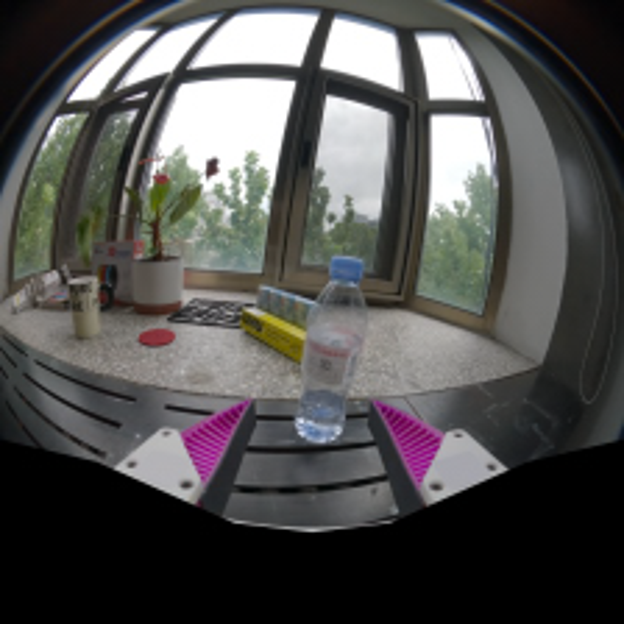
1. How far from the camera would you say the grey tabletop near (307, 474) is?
The grey tabletop near (307, 474) sits about 213 millimeters away.
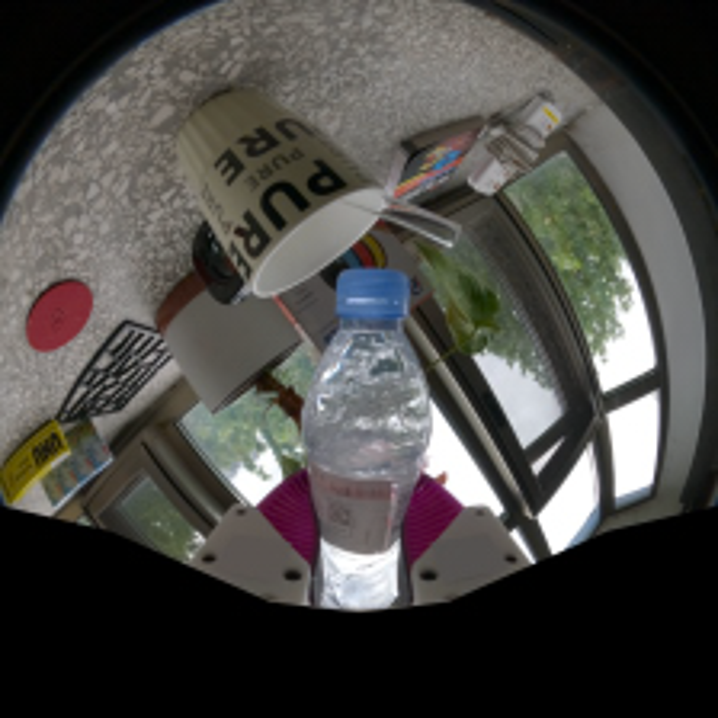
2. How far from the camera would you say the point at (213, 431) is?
The point at (213, 431) sits about 683 millimeters away.
